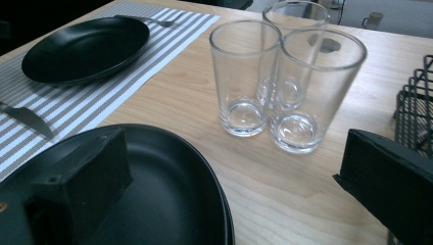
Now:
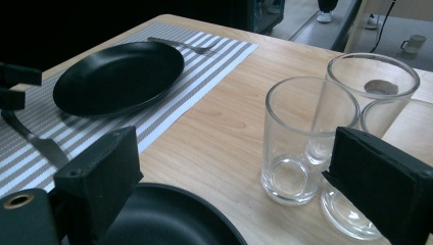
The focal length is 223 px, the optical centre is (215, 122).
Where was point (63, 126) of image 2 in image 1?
[36, 96]
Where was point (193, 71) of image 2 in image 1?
[160, 42]
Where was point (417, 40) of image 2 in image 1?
[375, 17]
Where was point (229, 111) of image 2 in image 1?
[193, 72]
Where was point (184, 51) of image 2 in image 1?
[150, 25]
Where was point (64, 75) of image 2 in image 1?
[32, 50]
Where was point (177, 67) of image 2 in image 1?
[142, 37]
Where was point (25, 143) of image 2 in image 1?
[0, 113]
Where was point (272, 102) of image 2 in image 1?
[216, 40]
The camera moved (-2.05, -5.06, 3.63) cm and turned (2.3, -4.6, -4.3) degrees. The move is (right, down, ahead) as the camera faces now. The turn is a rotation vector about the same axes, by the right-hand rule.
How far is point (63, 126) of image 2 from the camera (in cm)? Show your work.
Same point in image 1: (36, 96)
Lens distortion: small
Corrected for the turn = (36, 96) rotated by (-2.3, 4.6, 4.3) degrees = (66, 94)
Parallax in y = 94 − 126 = -32 px
Pixels from centre = 94 − 122 = -28 px
Depth = (focal length × move down − pixels from centre × move ahead) / parallax = (223 × (-5.06) − (-28) × 3.63) / (-32) = (-1128.38 − (-101.64)) / (-32) = -1026.74 / (-32) = 32.1 cm
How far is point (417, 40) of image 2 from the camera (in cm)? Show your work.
Same point in image 1: (375, 17)
Lens distortion: small
Corrected for the turn = (375, 17) rotated by (-2.3, 4.6, 4.3) degrees = (408, 35)
Parallax in x = 408 − 417 = -9 px, too small to triangulate
Depth ≈ 147.8 cm
